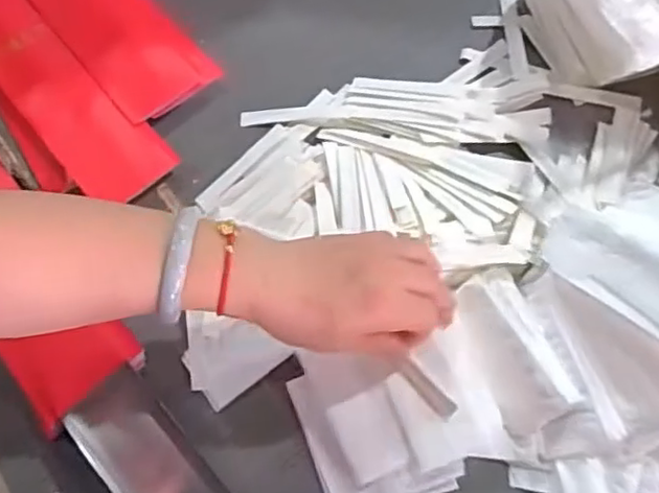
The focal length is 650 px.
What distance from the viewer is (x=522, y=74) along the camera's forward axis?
21.26 inches

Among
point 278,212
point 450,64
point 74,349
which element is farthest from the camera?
point 450,64

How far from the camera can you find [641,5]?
464 millimetres

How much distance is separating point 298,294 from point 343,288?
25 mm

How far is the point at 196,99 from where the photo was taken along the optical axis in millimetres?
531

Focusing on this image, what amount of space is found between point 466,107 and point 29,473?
0.41 m

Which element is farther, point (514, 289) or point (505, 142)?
point (505, 142)

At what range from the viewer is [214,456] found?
1.464 ft

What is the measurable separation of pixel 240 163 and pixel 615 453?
314 mm

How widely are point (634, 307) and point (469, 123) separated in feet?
0.58

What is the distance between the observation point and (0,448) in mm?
447

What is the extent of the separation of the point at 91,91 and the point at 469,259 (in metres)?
0.33

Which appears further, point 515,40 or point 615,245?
point 515,40

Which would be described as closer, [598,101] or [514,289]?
[514,289]

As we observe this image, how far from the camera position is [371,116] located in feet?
1.71

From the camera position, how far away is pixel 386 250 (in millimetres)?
407

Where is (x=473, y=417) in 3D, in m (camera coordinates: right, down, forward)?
(0.086, 0.102, 0.438)

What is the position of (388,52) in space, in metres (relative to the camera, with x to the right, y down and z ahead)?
(0.050, -0.168, 0.549)

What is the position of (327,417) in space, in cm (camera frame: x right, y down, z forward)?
(-0.4, 10.6, 44.0)

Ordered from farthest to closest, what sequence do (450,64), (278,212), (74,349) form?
(450,64) > (278,212) > (74,349)

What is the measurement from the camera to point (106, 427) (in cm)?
43.6

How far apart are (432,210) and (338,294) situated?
0.14 metres

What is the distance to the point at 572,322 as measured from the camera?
45.6 centimetres
